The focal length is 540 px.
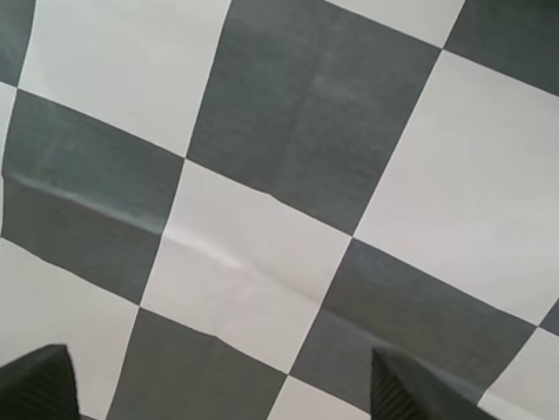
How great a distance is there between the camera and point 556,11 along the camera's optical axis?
1.132 ft

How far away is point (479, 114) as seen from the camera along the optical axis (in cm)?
37.9

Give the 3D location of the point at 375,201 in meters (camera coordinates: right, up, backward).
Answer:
(0.075, 0.006, -0.421)

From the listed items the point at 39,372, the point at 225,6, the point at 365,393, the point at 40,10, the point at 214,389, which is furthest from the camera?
the point at 214,389

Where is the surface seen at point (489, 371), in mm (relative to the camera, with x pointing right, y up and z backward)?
(174, -134, -436)

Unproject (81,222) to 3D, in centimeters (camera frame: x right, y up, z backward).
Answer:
(-18.4, -1.2, -49.8)

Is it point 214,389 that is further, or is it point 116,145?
point 214,389

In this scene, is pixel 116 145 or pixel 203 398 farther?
pixel 203 398

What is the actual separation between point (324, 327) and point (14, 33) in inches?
14.34

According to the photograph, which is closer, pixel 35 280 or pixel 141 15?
pixel 141 15

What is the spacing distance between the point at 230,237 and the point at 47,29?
0.230 m

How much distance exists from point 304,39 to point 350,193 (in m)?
0.122

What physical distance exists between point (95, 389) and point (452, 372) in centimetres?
36.2

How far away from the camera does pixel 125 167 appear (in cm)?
47.2

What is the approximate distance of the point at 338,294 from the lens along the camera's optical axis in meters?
0.459

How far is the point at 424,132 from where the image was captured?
39.4 cm

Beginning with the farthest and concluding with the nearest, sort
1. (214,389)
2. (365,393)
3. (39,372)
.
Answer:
1. (214,389)
2. (365,393)
3. (39,372)

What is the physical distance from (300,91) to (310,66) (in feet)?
0.065

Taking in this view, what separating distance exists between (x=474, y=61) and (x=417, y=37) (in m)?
0.042

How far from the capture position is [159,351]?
528 mm

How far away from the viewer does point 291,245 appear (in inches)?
18.02

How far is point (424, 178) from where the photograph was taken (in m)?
0.404

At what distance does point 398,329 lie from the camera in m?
0.452
